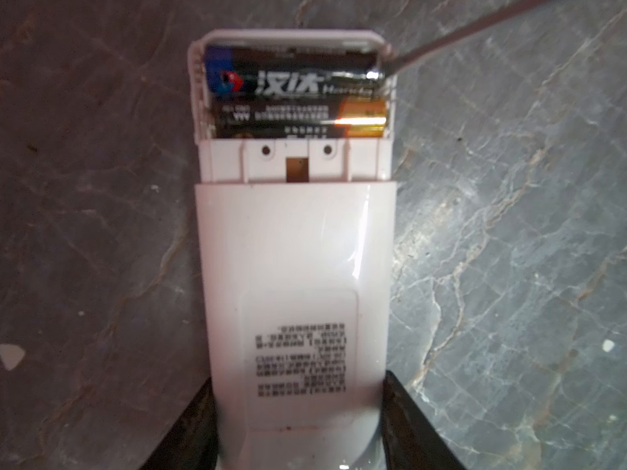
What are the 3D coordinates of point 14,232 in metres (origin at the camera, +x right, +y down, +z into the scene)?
(-0.094, -0.001, 0.081)

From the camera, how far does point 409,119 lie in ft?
0.294

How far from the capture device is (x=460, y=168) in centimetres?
9.4

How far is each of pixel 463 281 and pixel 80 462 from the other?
15.2cm

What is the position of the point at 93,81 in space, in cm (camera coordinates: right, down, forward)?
(-6.5, -4.2, 7.7)

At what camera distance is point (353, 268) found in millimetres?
76

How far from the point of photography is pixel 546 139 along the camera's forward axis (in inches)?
3.78

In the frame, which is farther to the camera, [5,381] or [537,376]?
[537,376]

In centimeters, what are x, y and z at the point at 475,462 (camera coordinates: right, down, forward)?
(6.5, 8.6, 11.4)

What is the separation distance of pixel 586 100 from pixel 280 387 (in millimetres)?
131

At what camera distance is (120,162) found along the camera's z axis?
8.1 centimetres

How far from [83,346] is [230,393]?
0.182ft

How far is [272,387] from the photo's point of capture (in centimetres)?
7.9

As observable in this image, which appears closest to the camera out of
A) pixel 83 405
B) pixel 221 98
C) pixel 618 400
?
pixel 221 98

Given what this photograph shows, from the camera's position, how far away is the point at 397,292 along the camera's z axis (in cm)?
9.9

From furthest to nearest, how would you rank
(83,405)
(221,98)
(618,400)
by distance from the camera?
(618,400) → (83,405) → (221,98)

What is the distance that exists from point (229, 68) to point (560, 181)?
113 mm

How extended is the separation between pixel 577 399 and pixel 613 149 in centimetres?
9.0

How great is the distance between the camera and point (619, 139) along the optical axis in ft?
0.325

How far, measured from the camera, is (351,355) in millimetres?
80

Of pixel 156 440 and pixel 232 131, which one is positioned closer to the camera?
pixel 232 131

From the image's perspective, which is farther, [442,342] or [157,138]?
[442,342]

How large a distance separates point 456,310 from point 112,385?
125 millimetres
